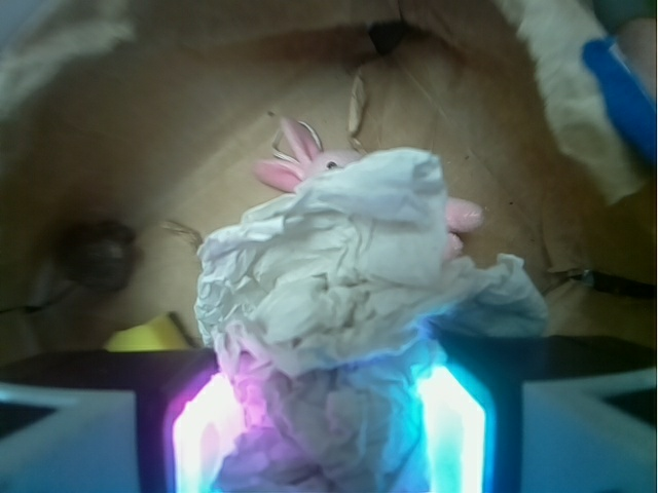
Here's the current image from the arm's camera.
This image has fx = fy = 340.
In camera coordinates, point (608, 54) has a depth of 2.8 inches.
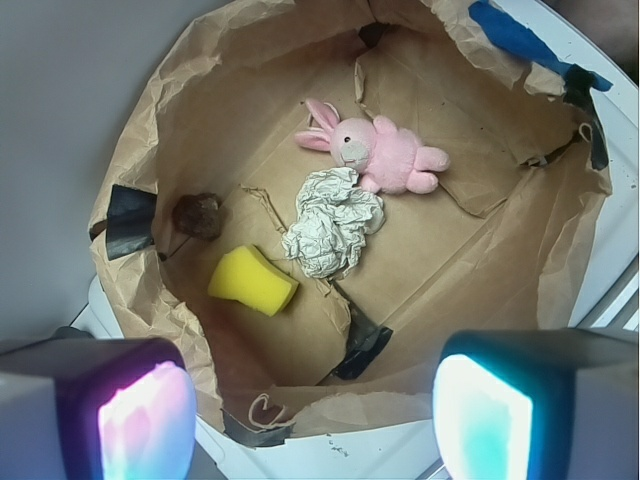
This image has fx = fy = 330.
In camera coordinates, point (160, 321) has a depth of 6.3 inches.
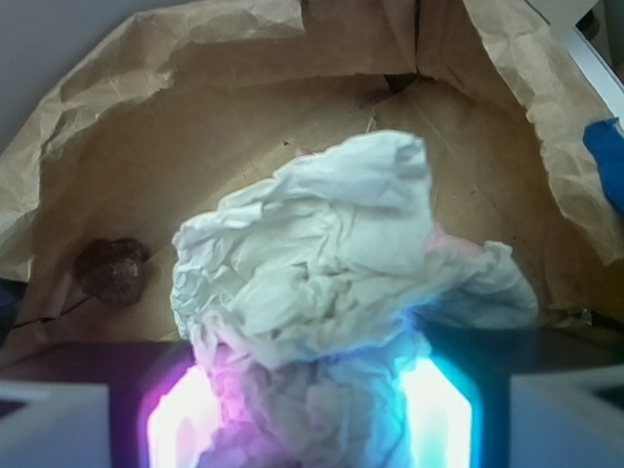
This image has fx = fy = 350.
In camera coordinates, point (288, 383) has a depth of 2.9 inches.
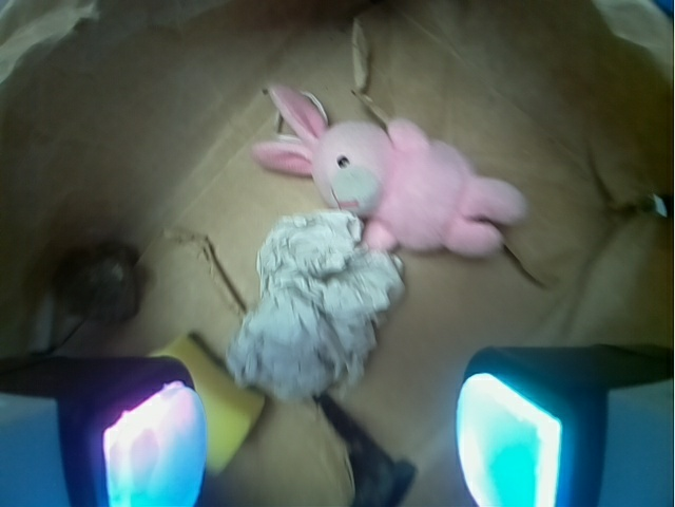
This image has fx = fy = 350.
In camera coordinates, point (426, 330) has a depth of 6.0 inches.
